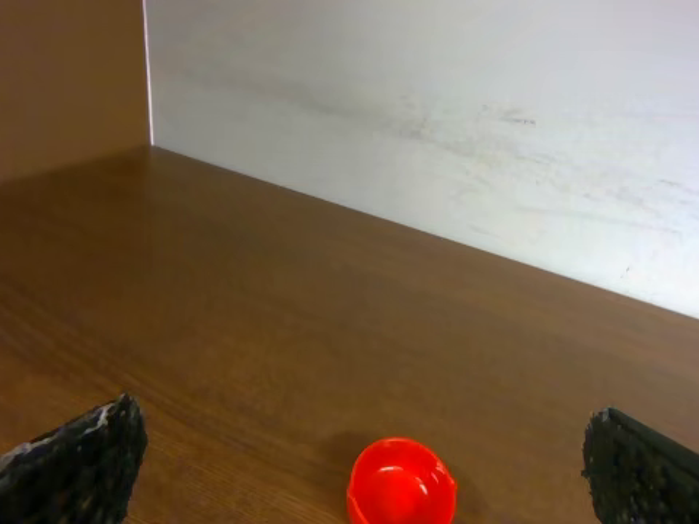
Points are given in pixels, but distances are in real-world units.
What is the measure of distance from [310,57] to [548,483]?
53.8 centimetres

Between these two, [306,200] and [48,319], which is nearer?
[48,319]

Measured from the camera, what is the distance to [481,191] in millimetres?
592

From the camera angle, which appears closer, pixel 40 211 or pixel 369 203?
pixel 40 211

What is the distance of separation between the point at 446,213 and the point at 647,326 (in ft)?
0.89

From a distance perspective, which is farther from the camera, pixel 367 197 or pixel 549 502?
pixel 367 197

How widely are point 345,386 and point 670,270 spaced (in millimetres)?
440

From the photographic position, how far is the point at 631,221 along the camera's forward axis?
0.54 meters

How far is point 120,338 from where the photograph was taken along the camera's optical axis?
0.36 metres

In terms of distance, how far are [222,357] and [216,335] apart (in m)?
0.03

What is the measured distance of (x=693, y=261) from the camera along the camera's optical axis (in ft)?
1.74

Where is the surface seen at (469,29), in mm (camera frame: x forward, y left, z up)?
(528, -136, 263)

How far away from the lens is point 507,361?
1.364 ft

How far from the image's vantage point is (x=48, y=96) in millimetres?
580

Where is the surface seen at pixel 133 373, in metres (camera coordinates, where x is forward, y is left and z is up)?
(0.333, 0.149, -0.077)

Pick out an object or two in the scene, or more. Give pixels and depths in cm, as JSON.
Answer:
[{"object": "wooden side panel", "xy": [8, 73], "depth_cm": 53.1}, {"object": "white wall", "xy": [519, 131], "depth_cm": 54.9}]

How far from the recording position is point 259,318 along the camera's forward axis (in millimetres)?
412

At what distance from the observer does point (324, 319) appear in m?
0.42
